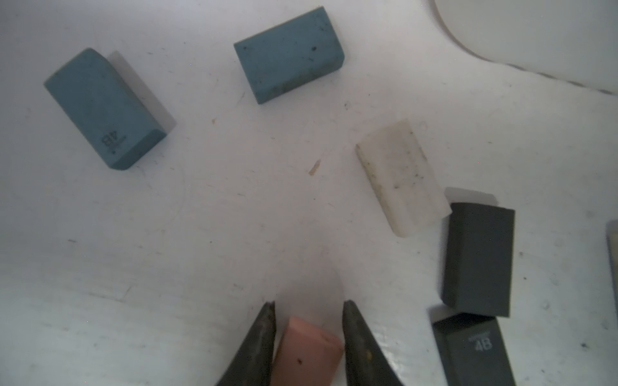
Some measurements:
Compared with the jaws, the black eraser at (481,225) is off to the right.
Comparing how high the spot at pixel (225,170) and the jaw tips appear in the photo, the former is higher.
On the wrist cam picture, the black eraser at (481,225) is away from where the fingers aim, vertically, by 1.3 inches up.
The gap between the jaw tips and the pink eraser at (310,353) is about 0.6 inches.
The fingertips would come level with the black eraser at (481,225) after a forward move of 0.6 inches.
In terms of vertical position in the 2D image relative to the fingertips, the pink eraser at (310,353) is further down.
